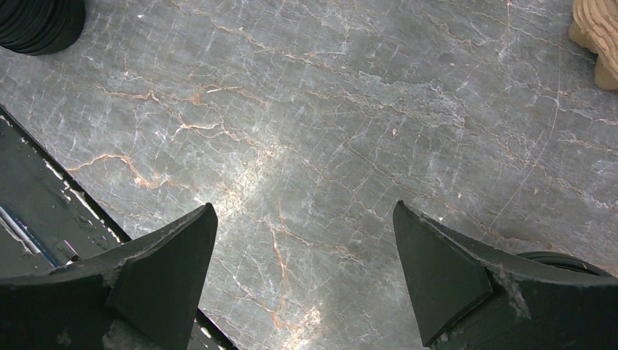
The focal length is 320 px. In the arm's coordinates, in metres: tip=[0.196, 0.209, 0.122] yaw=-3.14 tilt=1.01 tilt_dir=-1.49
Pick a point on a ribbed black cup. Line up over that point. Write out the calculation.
Ribbed black cup: pixel (41, 23)
Going straight down, the gripper lands at: (323, 211)
Gap right in the image ≈ -0.246 m
Gap up in the image ≈ 0.164 m
Image right, in the arm's axes = (cos(yaw), sin(yaw)) = (cos(-3.14), sin(-3.14)) = (-1.000, -0.002)
Image up, in the arm's axes = (-sin(yaw), cos(yaw)) = (0.002, -1.000)
Move = gap right × image right + gap up × image up = -0.246 × (-1.000, -0.002) + 0.164 × (0.002, -1.000) = (0.246, -0.164) m
New position = tip + move = (0.196, 0.209) + (0.246, -0.164) = (0.442, 0.045) m
Length of the move = √(0.246² + (-0.164)²) = 0.296 m
Lined up before the move (within 0.02 m)? 0.296 ≥ 0.02, so no
